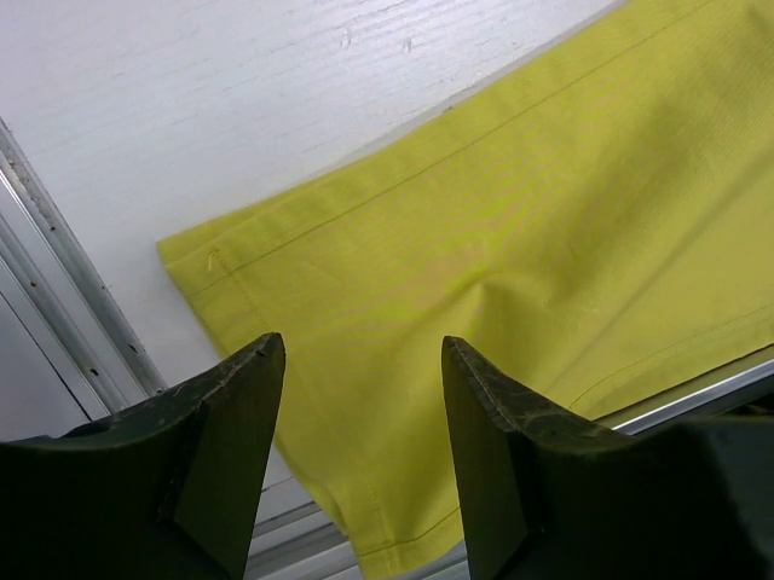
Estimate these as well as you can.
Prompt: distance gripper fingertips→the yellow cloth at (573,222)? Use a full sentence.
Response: The gap from the gripper tips to the yellow cloth at (573,222) is around 0.121 metres.

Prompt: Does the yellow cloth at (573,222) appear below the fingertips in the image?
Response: No.

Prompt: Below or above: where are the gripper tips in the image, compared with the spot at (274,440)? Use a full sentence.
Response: In the image, the gripper tips are above the spot at (274,440).

